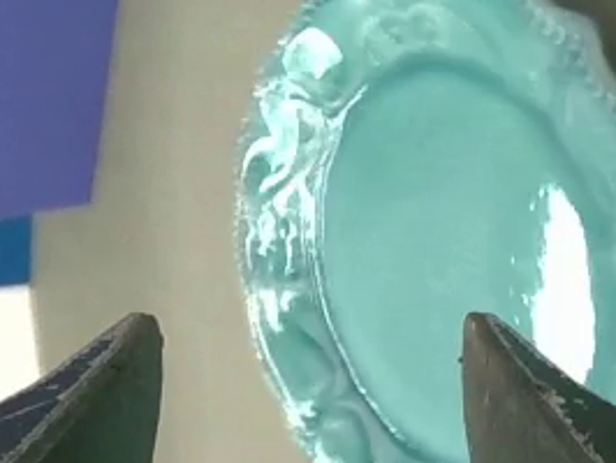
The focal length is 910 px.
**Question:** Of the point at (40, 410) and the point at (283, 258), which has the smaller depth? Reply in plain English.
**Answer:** The point at (40, 410) is closer to the camera.

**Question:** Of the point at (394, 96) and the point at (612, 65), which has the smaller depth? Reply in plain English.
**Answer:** The point at (612, 65) is closer to the camera.

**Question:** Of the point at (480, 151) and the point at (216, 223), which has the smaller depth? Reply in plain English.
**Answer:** The point at (480, 151) is closer to the camera.

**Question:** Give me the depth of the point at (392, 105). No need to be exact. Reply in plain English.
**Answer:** Its depth is about 30 cm.

